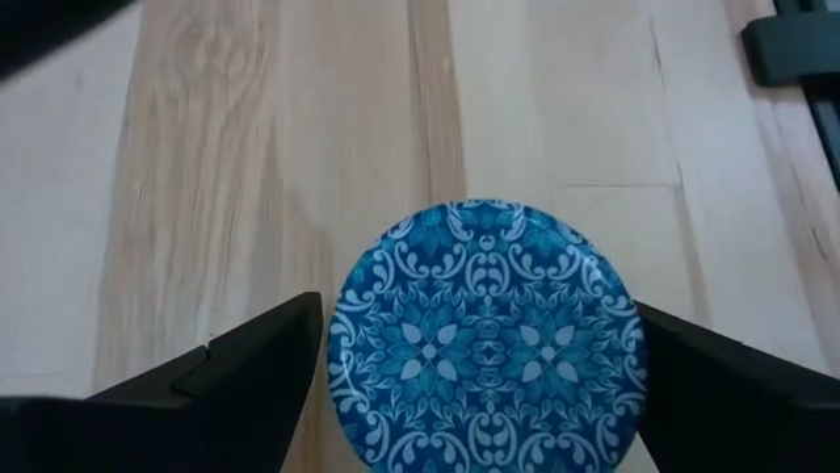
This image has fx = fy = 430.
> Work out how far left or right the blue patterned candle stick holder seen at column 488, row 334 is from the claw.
0.003m right
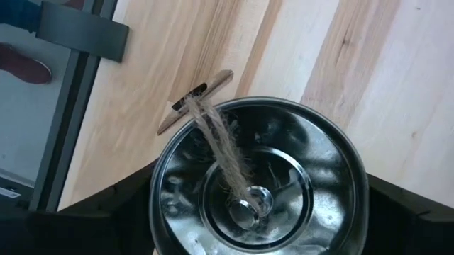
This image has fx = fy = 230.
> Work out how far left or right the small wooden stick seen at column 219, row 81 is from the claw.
0.016m left
